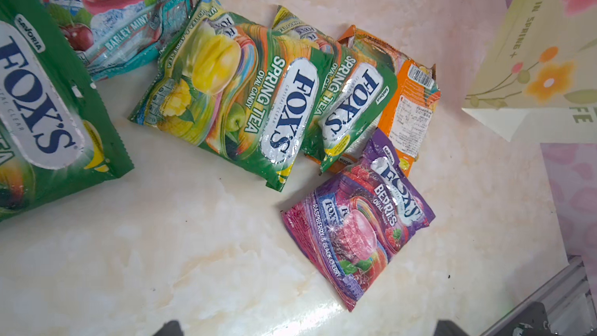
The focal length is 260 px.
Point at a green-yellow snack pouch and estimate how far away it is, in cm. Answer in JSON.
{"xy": [232, 95], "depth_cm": 22.8}
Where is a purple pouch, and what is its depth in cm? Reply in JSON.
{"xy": [360, 217], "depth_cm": 27.2}
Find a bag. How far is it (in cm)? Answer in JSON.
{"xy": [30, 141], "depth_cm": 18.4}
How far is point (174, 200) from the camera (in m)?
0.24
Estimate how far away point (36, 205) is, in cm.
18.5
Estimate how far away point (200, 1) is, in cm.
23.3
